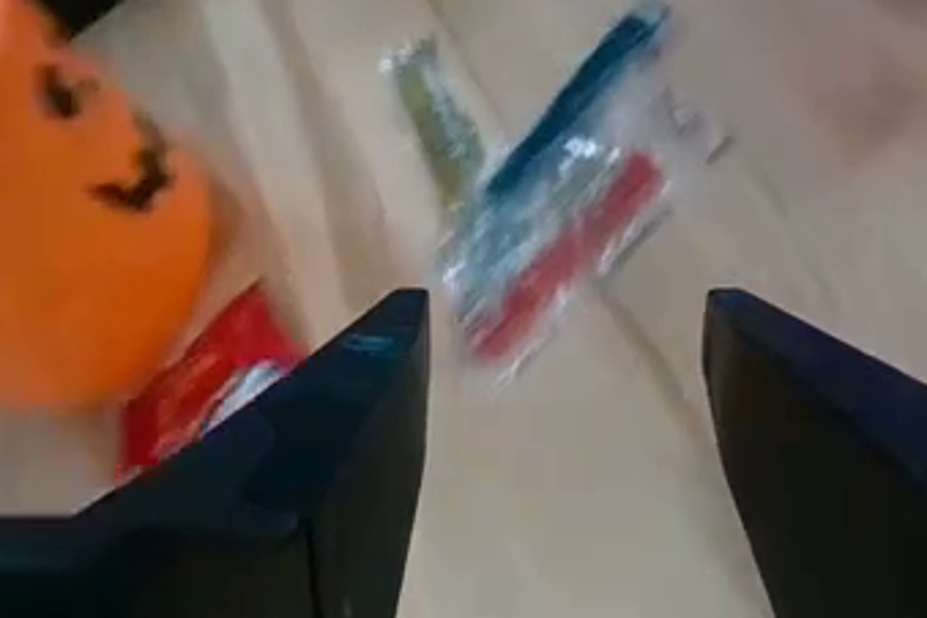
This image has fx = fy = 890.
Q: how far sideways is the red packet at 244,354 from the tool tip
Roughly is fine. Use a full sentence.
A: The left/right gap between the gripper fingers and the red packet at 244,354 measures 102mm to the left.
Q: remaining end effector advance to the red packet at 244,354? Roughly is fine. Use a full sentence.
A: Only counting the approach direction, the red packet at 244,354 is forward of the fingertip plane by 175mm.
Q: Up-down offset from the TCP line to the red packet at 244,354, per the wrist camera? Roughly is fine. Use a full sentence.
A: In the eye-in-hand camera, the up/down gap between the gripper's aim and the red packet at 244,354 is 109mm down.
